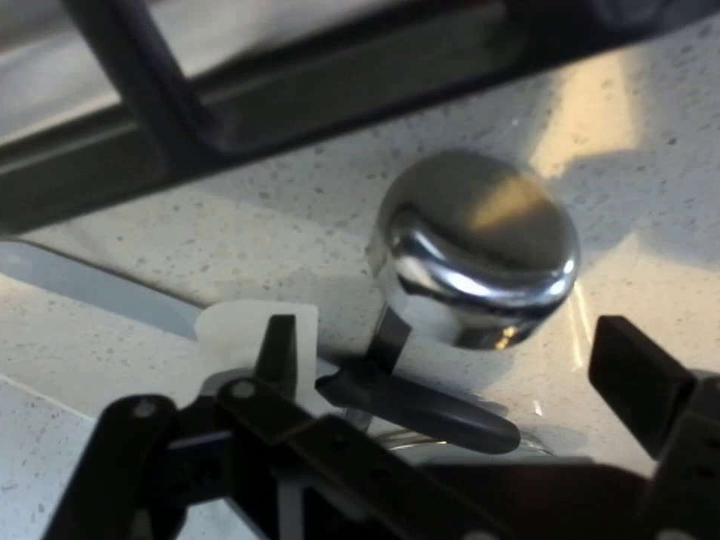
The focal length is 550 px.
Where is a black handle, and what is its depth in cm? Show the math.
Position in the image: (407, 403)
Opposite edges: (412, 429), (426, 387)
Size in the image = sqrt((426 - 412)**2 + (429 - 387)**2) = 44 px
Physical size ~ 2.3 cm
Distance = focal length * physical size / size in the image = 550 * 2.3 / 44 = 28.8 cm
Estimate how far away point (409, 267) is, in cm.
15.8
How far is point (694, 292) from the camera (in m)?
0.237
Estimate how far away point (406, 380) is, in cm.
29.4
